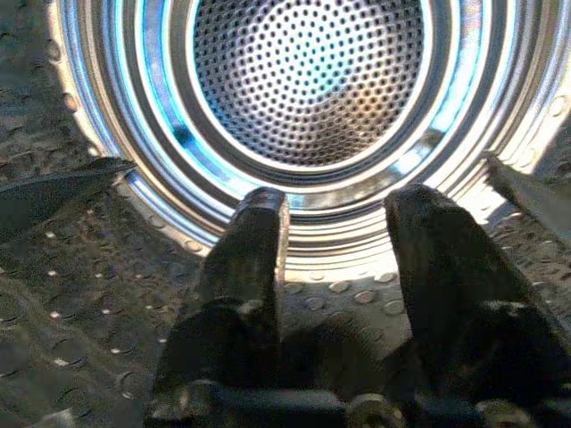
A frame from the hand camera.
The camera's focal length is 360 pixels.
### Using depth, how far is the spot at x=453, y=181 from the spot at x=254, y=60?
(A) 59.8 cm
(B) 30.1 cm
B

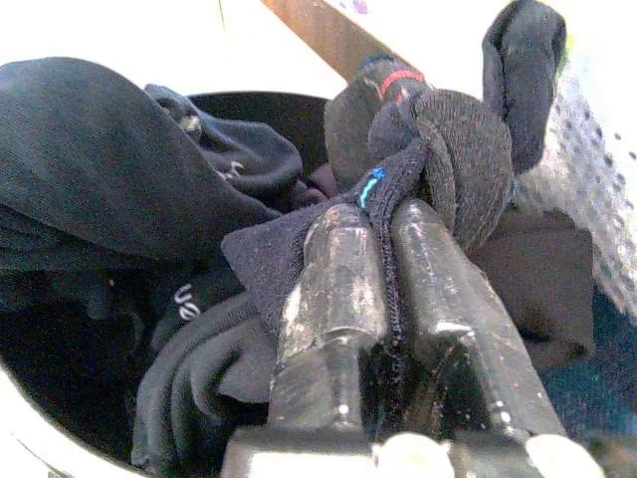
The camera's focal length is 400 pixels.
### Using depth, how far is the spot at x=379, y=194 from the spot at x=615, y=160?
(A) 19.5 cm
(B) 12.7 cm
B

